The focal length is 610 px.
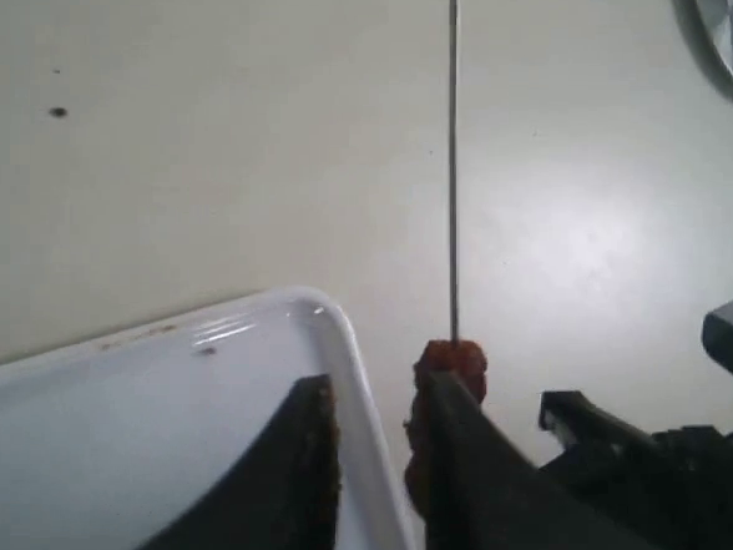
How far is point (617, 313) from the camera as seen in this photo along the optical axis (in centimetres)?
45.7

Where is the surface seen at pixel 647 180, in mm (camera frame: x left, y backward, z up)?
(-231, -506, 78)

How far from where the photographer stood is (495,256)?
0.391 meters

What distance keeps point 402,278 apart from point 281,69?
0.129m

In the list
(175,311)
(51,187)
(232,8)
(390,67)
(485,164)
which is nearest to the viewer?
(51,187)

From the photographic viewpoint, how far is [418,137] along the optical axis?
0.365 m

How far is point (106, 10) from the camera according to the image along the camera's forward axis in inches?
10.49

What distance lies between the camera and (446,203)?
37.2cm

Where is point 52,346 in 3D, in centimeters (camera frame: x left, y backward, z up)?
(12.1, -24.0, -2.7)

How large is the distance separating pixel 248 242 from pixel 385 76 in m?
0.137

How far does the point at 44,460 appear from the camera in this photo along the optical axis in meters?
0.232

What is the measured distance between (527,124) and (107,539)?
0.407 metres

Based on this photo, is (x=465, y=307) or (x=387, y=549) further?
(x=465, y=307)

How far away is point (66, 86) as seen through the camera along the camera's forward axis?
0.253 meters

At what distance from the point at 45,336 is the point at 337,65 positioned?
7.93 inches

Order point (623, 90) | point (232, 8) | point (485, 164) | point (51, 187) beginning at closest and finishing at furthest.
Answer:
point (51, 187) → point (232, 8) → point (485, 164) → point (623, 90)

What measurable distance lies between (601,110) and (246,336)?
1.141ft

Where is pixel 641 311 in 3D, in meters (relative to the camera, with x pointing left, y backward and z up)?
(-0.211, -0.475, -0.028)

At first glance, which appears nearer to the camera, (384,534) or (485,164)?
(384,534)

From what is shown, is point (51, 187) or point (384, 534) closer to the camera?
point (51, 187)

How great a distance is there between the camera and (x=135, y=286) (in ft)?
0.852

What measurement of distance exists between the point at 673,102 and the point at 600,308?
22.9 centimetres

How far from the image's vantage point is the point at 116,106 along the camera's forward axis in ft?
0.866
